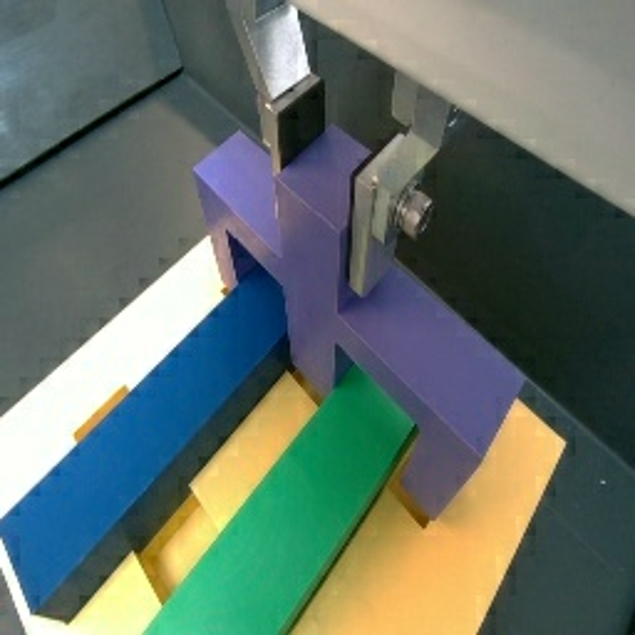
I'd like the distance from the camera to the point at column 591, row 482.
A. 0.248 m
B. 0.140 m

A. 0.248 m

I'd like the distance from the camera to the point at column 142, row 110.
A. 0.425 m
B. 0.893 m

A. 0.425 m

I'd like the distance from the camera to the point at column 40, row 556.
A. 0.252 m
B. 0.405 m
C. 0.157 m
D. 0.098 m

C. 0.157 m

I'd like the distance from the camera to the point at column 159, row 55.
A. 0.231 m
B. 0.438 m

B. 0.438 m

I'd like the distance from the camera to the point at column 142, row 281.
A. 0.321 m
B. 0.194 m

A. 0.321 m

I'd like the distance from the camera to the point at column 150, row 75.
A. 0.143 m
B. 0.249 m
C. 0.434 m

C. 0.434 m

